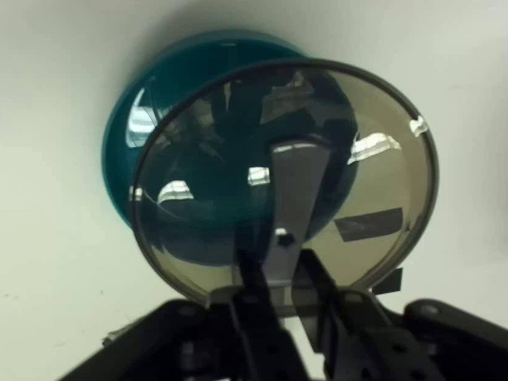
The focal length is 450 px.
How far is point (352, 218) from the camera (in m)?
0.16
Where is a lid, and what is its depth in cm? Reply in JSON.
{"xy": [287, 164], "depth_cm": 14.4}
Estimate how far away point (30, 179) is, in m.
0.24
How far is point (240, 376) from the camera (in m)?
0.11
